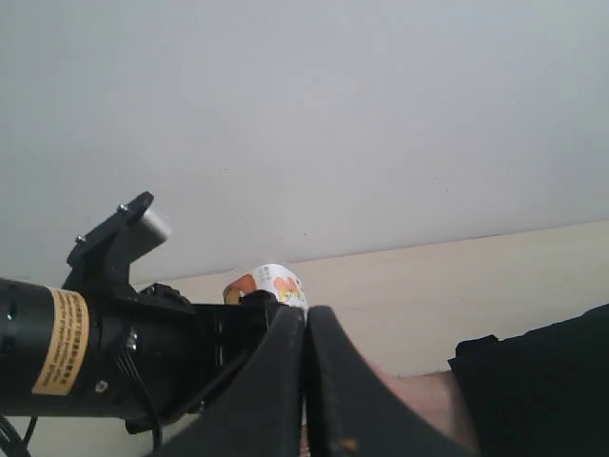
Question: Which is the more distant of point (x=371, y=336) and point (x=202, y=279)?
Answer: point (x=202, y=279)

Question: How far is point (x=181, y=121) from where the picture was taken, in mm?
Answer: 626 millimeters

Question: Say the depth of point (x=499, y=59). Measure in mm.
Answer: 568 millimeters

Question: Distance of point (x=579, y=25) from the lens, in mm?
Answer: 546 millimeters

Question: Give me the depth of point (x=210, y=139). Measure in mm.
Answer: 636 millimeters

Question: Tell me the distance from the camera to point (x=270, y=19). Measure in mm.
Answer: 560 millimeters

